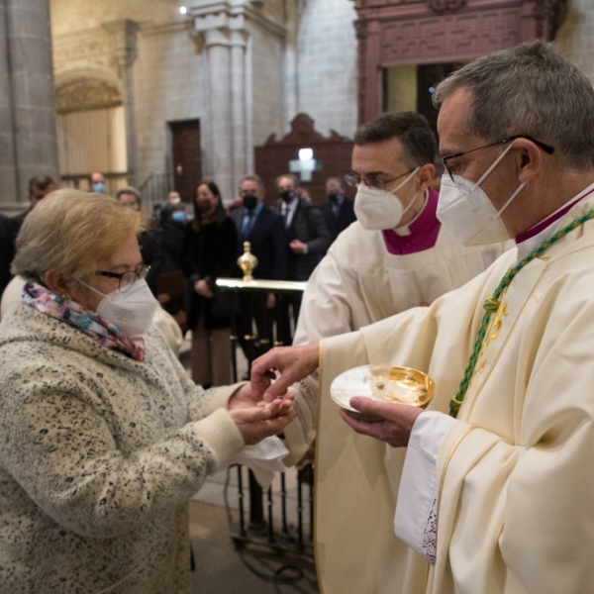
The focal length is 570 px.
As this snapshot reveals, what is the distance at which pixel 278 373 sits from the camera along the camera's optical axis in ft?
6.53

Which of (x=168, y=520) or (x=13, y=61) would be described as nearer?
(x=168, y=520)

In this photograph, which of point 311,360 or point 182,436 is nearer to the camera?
point 182,436

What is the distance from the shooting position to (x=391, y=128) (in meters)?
2.19

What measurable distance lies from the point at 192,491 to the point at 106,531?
8.5 inches

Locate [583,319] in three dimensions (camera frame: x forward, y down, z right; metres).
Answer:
(1.01, 0.04, 0.50)

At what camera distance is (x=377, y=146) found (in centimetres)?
221

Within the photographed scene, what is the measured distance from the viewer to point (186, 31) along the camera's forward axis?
1158 centimetres

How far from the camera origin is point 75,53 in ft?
42.4

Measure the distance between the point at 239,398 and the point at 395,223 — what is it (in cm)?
91

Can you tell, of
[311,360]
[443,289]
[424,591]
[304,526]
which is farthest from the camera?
[304,526]

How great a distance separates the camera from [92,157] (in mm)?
14320

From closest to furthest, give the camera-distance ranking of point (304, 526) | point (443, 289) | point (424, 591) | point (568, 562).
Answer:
point (568, 562) → point (424, 591) → point (443, 289) → point (304, 526)

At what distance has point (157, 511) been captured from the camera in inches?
54.7

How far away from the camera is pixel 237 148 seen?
11.2m

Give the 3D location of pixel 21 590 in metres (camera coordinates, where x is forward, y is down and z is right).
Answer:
(1.37, 0.70, -0.66)

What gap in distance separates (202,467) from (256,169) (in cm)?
1043

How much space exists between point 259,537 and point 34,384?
1711 mm

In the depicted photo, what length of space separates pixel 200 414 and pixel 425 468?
0.82 meters

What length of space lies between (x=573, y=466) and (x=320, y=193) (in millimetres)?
10101

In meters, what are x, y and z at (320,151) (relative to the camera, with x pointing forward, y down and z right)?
(10.83, -2.73, 0.44)

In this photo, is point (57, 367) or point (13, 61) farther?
point (13, 61)

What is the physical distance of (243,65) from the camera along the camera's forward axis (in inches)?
439
